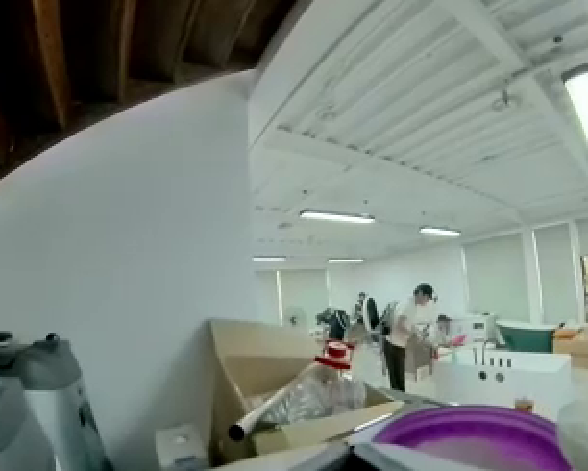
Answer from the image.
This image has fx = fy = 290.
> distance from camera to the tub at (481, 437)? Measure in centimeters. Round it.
19cm
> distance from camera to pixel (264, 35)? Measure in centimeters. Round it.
148cm
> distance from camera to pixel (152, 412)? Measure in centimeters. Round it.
109cm
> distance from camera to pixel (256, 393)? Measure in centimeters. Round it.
111cm
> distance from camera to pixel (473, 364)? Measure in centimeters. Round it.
240cm
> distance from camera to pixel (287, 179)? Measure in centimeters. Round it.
334cm
